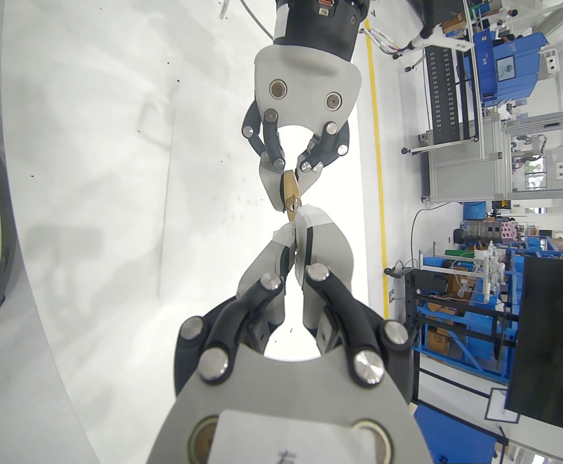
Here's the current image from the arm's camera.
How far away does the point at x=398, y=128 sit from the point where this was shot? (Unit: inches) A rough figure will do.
91
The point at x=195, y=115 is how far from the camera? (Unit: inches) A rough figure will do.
11
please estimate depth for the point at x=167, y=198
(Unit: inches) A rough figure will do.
10
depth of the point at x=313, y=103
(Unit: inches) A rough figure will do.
6
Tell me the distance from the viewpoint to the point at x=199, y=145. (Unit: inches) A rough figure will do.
11
